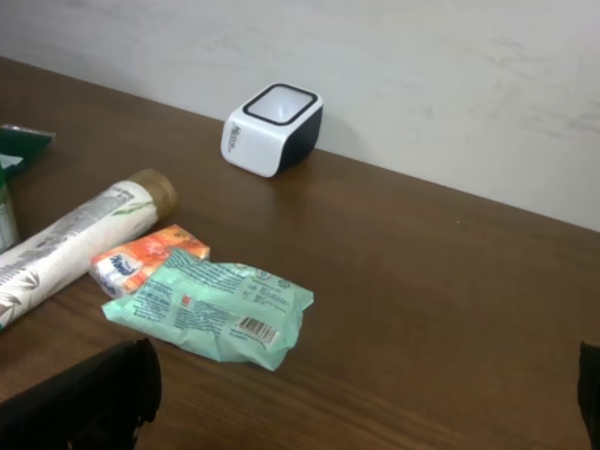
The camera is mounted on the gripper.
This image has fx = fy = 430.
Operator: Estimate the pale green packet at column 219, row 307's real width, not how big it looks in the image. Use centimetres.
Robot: It measures about 6.4 centimetres.
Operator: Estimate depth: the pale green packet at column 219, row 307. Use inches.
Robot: About 11.4 inches.
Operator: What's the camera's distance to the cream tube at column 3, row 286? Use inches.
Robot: I'd say 10.8 inches.
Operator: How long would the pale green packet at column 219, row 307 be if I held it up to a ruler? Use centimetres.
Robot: It comes to about 10.8 centimetres.
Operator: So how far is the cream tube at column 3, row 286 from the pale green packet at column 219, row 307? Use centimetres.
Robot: 13.8 centimetres or so.
